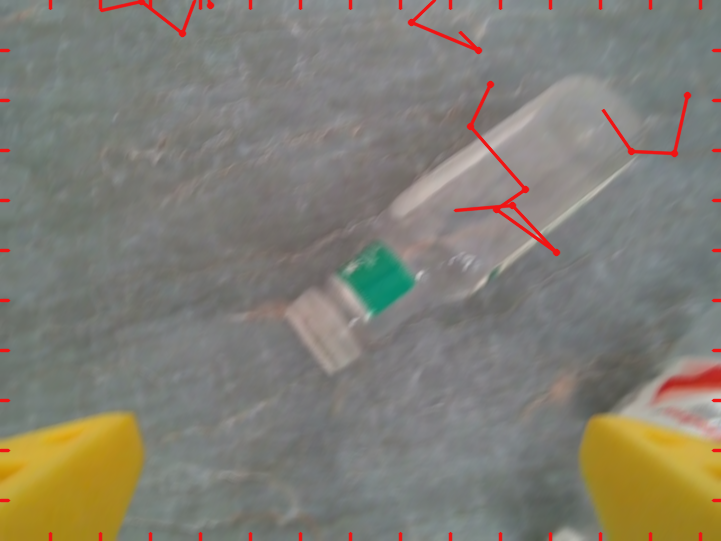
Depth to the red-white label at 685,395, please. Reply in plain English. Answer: The distance from the camera to the red-white label at 685,395 comes out to 19.4 centimeters.
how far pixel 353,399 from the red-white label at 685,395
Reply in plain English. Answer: The distance separating pixel 353,399 and the red-white label at 685,395 is roughly 15.3 centimeters.
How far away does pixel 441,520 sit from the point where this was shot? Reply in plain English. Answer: In camera coordinates, pixel 441,520 has a depth of 21.6 centimeters.
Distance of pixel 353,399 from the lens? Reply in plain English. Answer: The photo places pixel 353,399 at a depth of 23.2 centimeters.
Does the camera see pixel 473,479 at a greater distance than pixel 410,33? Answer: No
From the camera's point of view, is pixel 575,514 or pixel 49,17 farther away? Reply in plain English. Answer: Of pixel 49,17 and pixel 575,514, the one farther from the camera is pixel 49,17.
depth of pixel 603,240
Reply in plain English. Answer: From the viewpoint of this photo, pixel 603,240 is 27.7 centimeters away.
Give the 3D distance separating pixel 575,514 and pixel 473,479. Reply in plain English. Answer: The 3D distance between pixel 575,514 and pixel 473,479 comes to 5.4 centimeters.
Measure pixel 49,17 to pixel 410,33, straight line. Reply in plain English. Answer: Pixel 410,33 lies at a distance from pixel 49,17 of about 25.2 centimeters.
